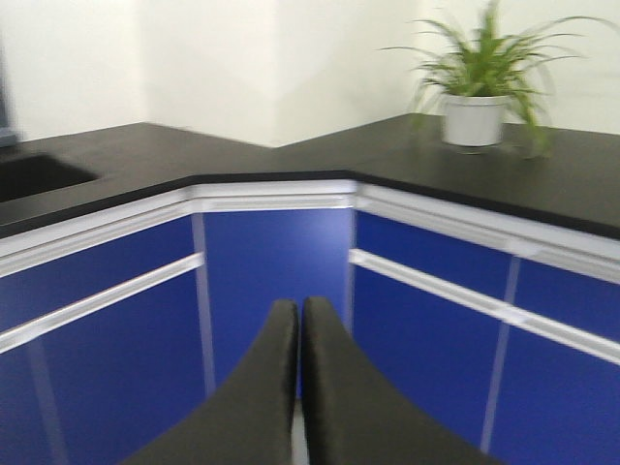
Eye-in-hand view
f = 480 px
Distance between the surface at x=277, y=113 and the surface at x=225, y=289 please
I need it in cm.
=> Close to 48.9 centimeters.
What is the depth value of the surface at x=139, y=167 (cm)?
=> It's roughly 116.3 centimeters from the lens.
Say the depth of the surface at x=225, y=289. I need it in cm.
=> About 121.1 centimeters from the camera.
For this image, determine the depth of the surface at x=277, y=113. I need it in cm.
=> Around 128.7 centimeters.
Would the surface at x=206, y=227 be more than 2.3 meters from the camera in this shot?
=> No.
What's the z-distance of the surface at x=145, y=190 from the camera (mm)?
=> 1017 millimeters or so.
